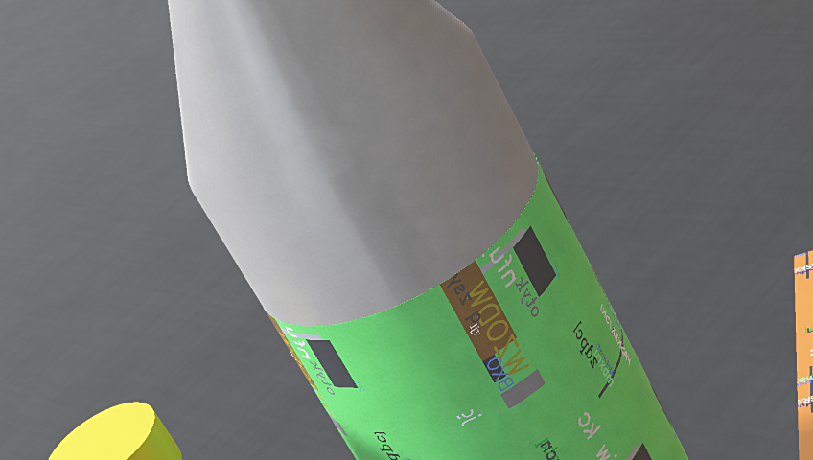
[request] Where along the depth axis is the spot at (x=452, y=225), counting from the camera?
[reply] Roughly 40.3 centimeters from the viewpoint.
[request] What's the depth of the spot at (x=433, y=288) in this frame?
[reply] About 40.6 centimeters.
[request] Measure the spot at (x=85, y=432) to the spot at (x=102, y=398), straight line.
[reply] It's about 35.6 centimeters.
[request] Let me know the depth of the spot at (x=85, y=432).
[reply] The depth is 43.5 centimeters.
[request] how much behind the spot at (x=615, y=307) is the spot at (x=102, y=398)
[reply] It's 13.1 centimeters deeper.
